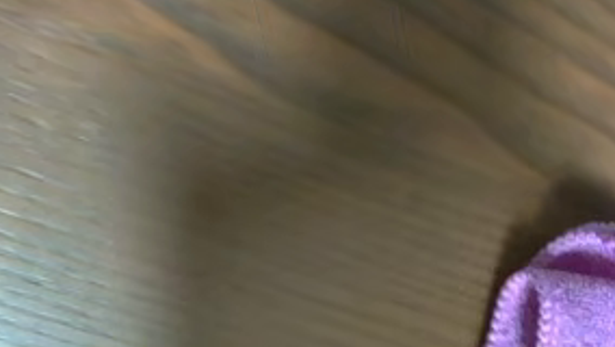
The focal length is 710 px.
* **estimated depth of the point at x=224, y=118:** 16.9 cm.
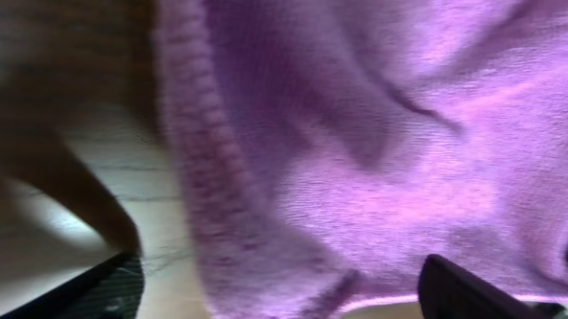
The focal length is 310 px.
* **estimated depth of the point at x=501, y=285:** 16.1 cm.
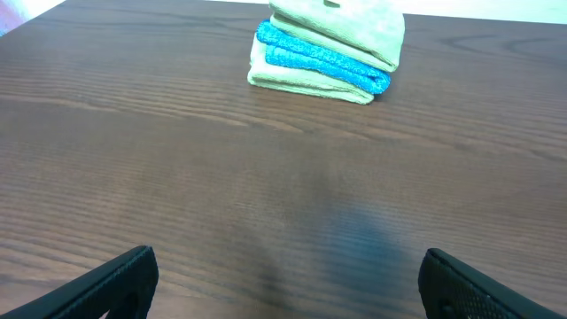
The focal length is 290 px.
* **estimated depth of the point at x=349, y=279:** 21.3 cm.
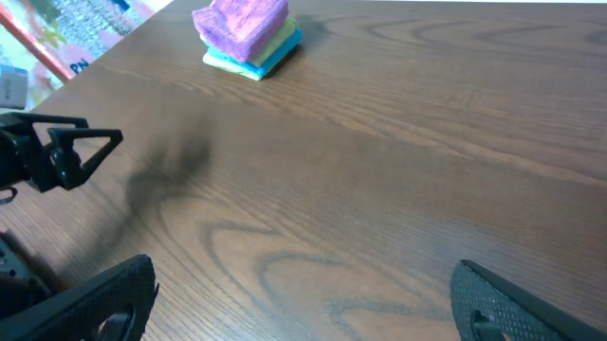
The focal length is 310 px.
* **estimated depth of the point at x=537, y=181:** 32.6 cm.
